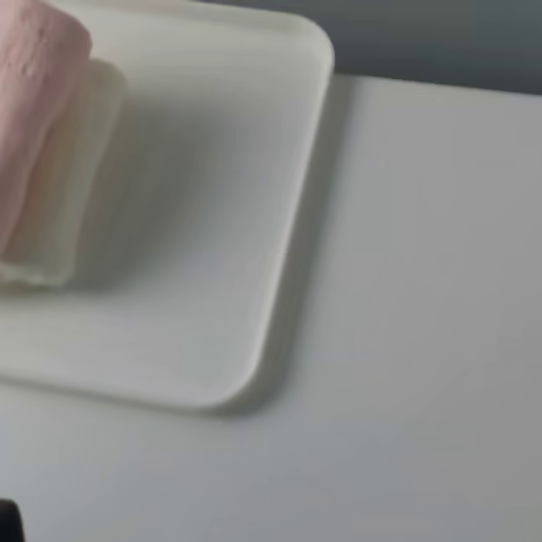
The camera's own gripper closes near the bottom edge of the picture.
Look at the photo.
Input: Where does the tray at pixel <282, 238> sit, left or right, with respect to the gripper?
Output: Left!
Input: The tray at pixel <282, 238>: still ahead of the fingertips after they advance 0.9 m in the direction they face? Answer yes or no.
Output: no
